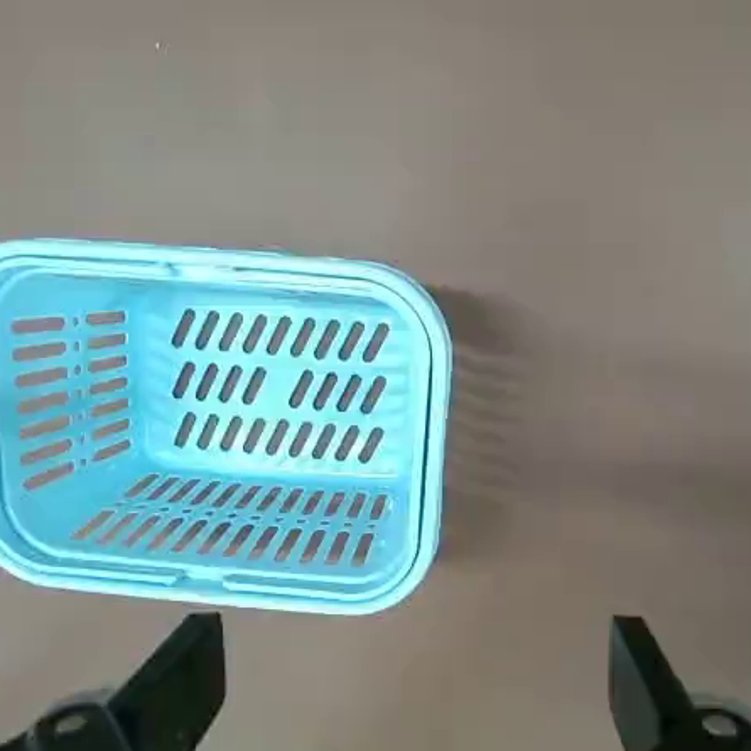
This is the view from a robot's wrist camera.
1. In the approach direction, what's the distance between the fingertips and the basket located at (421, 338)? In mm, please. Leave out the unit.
258
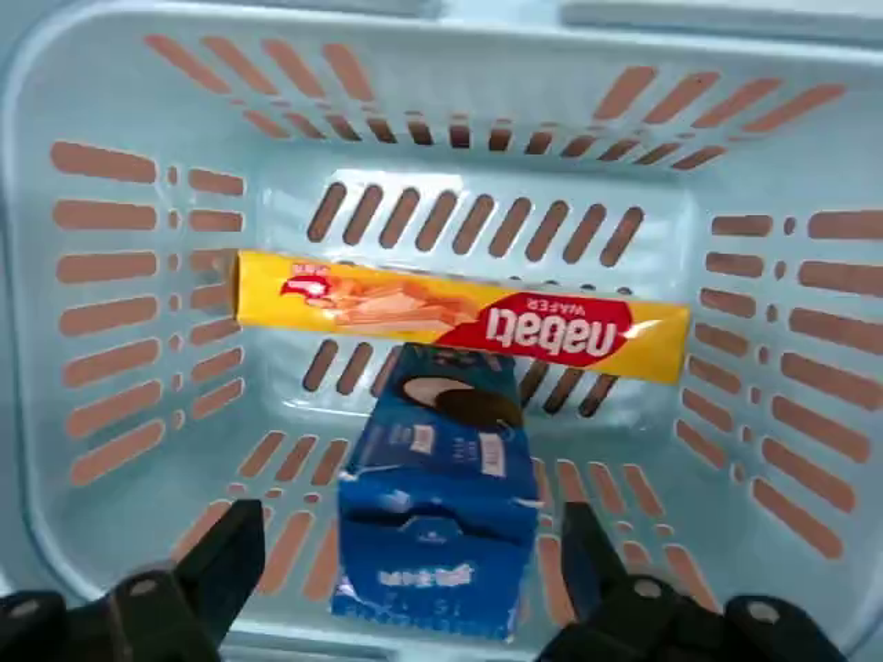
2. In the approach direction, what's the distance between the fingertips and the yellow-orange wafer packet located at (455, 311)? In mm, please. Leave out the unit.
75
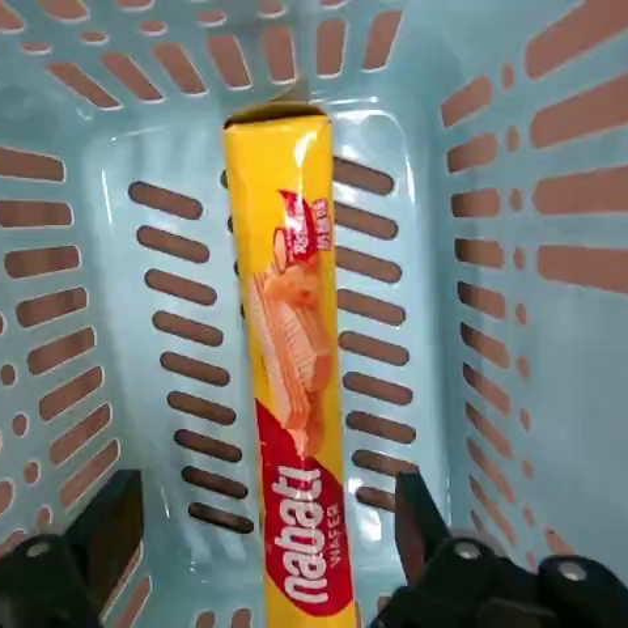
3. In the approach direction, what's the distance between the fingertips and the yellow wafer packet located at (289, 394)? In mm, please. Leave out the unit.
10
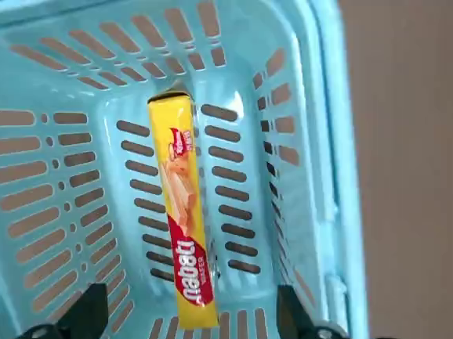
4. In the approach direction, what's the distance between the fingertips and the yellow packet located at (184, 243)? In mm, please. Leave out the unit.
88
